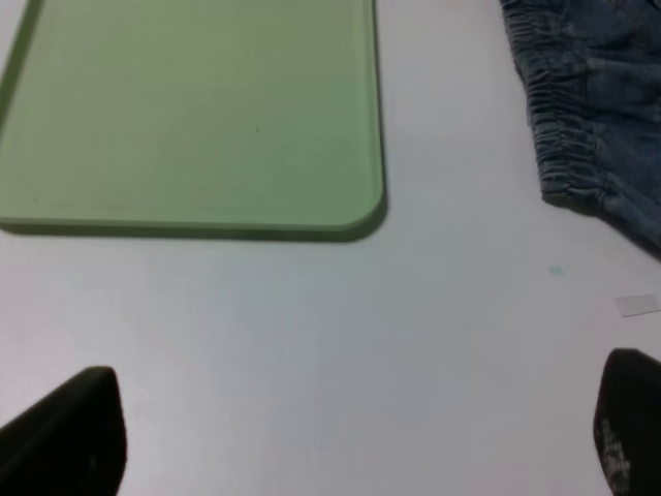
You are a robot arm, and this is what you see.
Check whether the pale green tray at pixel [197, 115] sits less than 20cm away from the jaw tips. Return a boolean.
False
